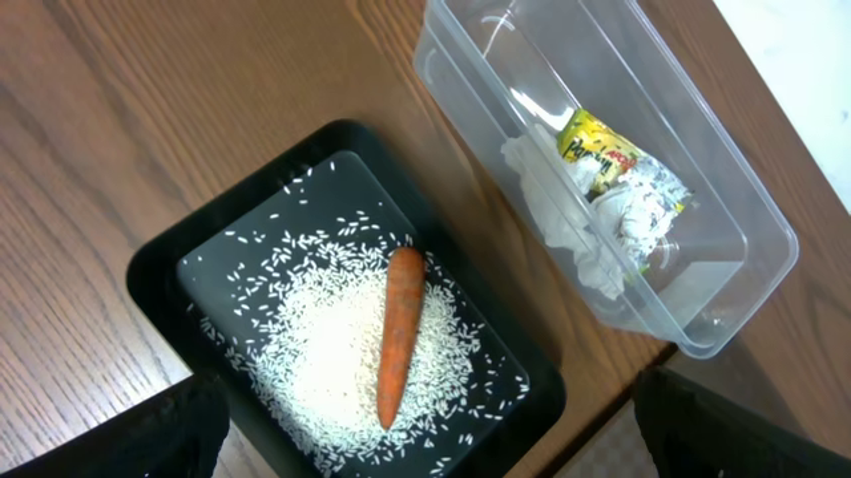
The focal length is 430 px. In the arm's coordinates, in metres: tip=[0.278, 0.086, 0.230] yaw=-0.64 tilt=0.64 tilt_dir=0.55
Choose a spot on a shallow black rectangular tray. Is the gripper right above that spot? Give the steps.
Shallow black rectangular tray: at (158, 271)
Spot straight below the gripper: (342, 324)
Gap right in the image: about -0.123 m
Gap up in the image: about 0.035 m
Image right, in the arm's axes = (cos(yaw), sin(yaw)) = (cos(-0.64), sin(-0.64)) = (0.802, -0.597)
Image up, in the arm's axes = (-sin(yaw), cos(yaw)) = (0.597, 0.802)
Move = gap right * image right + gap up * image up = -0.123 * (0.802, -0.597) + 0.035 * (0.597, 0.802) = (-0.078, 0.102) m
New position = tip + move = (0.278, 0.086) + (-0.078, 0.102) = (0.200, 0.188) m
Length of the move = sqrt((-0.078)^2 + 0.102^2) = 0.128 m
Lined up (within 0.02 m)? 0.128 >= 0.02, so no
